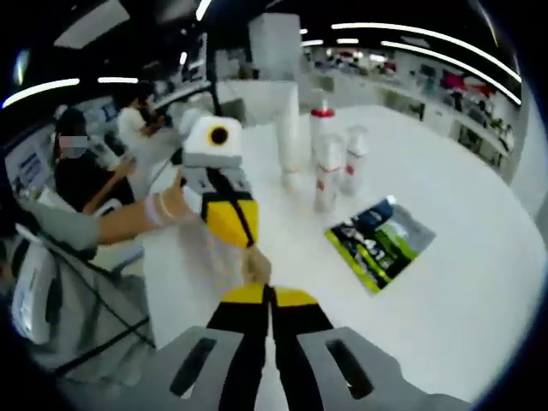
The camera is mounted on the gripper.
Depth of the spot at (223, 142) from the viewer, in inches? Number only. 8.1
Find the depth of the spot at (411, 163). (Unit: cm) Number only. 36.4
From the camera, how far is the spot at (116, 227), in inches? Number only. 9.7
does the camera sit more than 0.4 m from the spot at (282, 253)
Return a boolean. false
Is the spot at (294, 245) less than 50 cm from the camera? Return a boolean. true
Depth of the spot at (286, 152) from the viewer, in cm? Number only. 29.8
